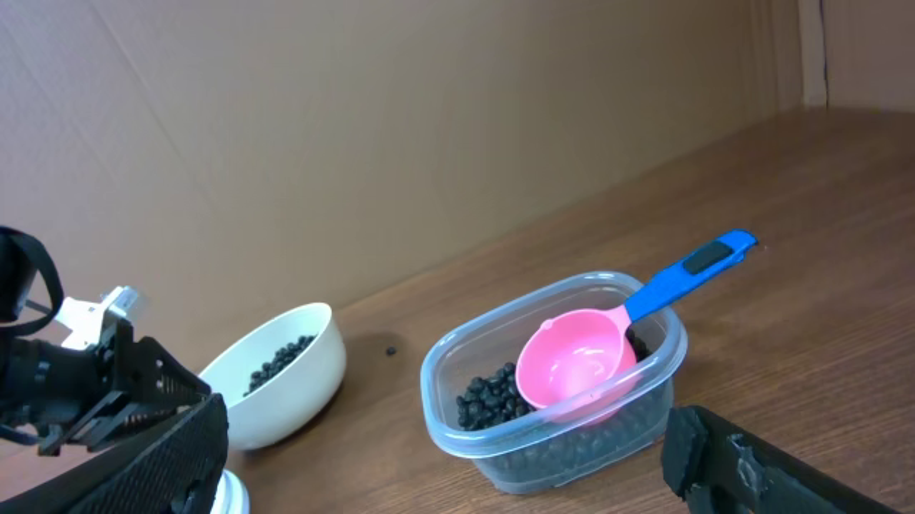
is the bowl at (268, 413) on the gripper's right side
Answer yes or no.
No.
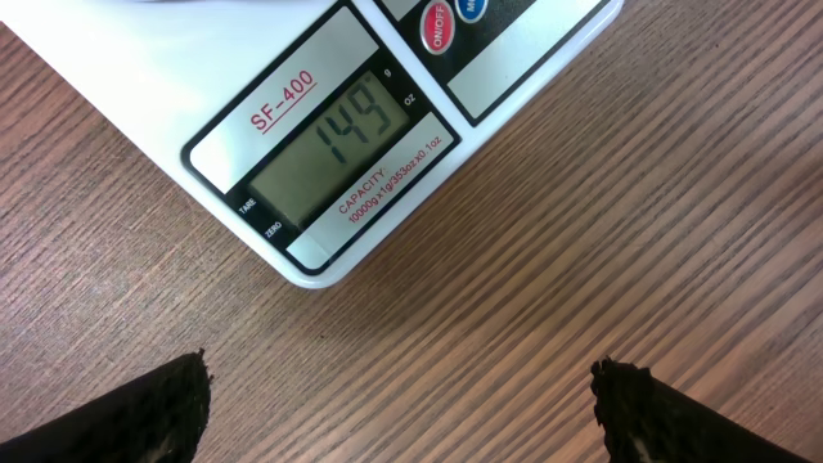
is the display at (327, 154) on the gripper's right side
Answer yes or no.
No.
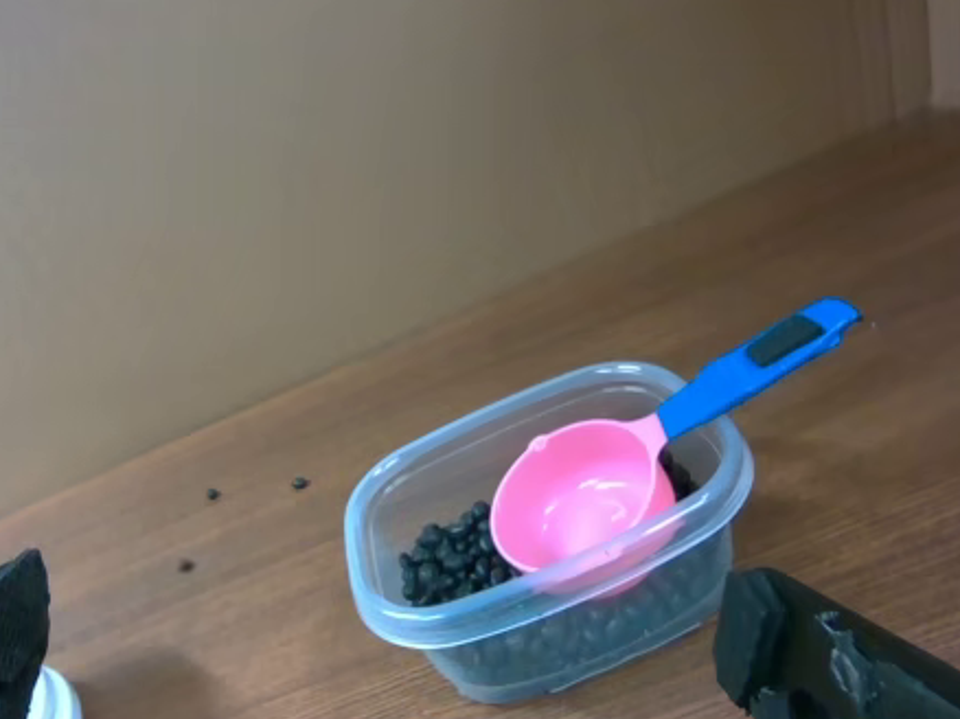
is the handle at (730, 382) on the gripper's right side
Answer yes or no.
Yes.
